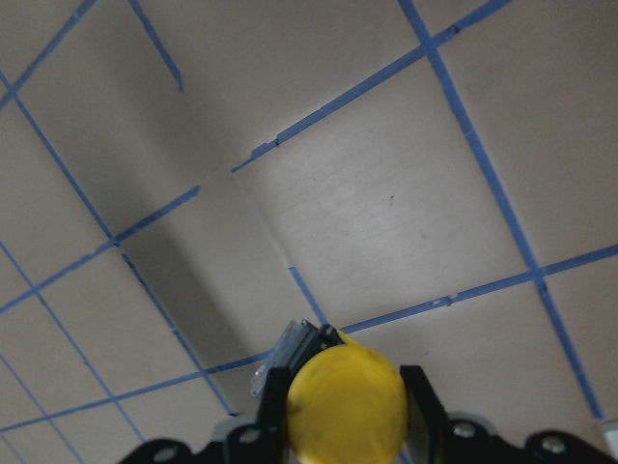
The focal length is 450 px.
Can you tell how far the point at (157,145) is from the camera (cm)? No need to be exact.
54 centimetres.
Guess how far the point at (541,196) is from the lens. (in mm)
412 millimetres.
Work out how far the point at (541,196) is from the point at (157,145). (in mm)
423 millimetres.
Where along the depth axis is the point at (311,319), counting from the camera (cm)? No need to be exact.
57 centimetres.
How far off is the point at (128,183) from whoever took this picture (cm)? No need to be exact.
58 centimetres.
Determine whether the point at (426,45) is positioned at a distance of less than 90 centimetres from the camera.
Yep.
